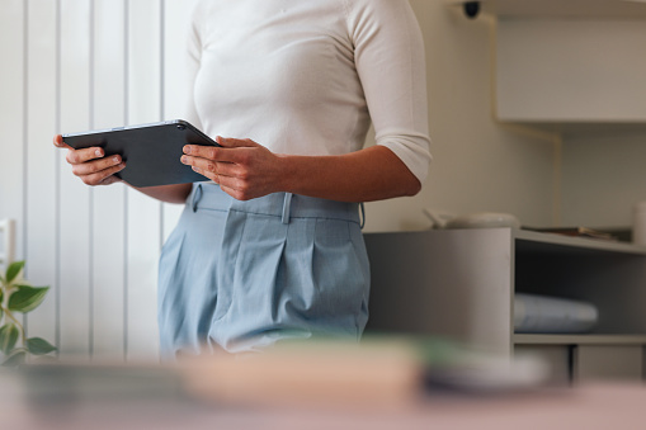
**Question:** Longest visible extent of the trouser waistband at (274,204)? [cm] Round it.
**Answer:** Around 28 centimetres

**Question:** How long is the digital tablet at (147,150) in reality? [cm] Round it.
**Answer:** Around 23 centimetres

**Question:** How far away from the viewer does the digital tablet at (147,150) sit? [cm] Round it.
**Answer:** Around 181 centimetres

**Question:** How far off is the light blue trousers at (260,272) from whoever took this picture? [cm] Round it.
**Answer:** Around 196 centimetres

